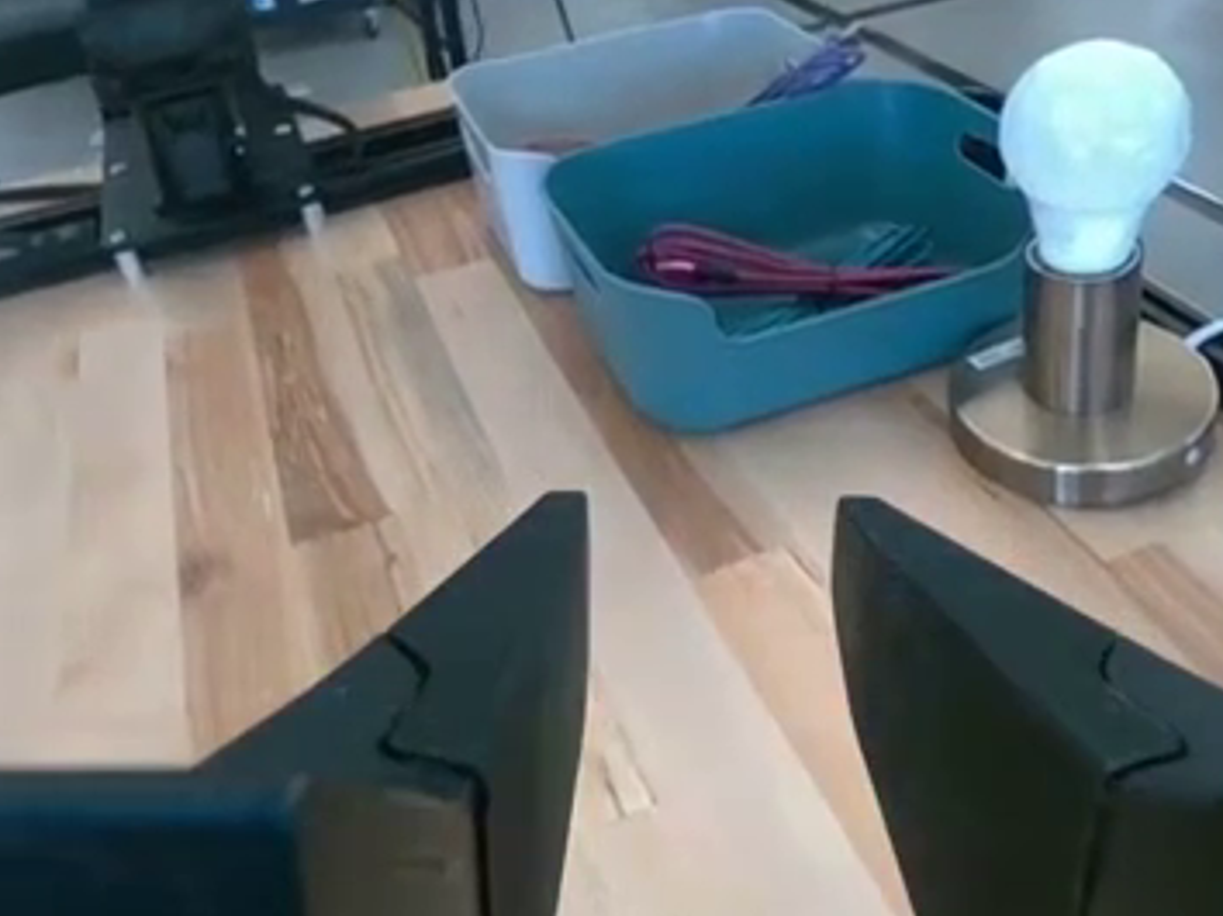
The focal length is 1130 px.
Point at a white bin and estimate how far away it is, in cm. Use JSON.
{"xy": [640, 81], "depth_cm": 65.7}
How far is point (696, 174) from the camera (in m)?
0.540
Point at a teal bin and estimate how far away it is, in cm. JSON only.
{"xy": [792, 171], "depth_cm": 55.4}
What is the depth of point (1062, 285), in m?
0.391
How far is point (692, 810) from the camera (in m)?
0.323
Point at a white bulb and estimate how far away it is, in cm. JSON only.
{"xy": [1093, 139], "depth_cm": 35.4}
